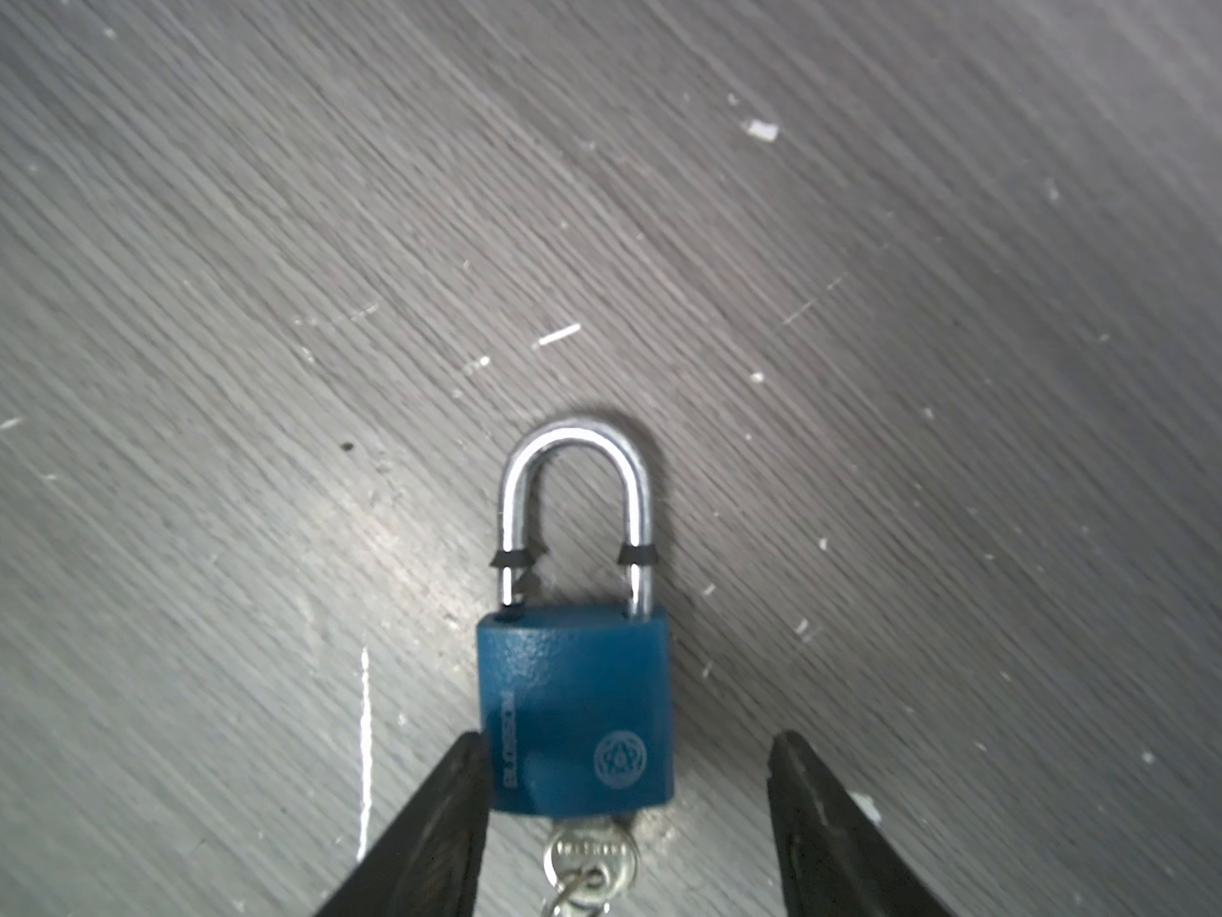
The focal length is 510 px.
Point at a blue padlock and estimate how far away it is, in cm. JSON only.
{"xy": [571, 663], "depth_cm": 9.6}
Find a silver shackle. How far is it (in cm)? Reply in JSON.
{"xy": [571, 431], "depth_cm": 10.4}
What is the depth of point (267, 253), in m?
0.107
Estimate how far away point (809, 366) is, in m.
0.108
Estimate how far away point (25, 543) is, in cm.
10.9
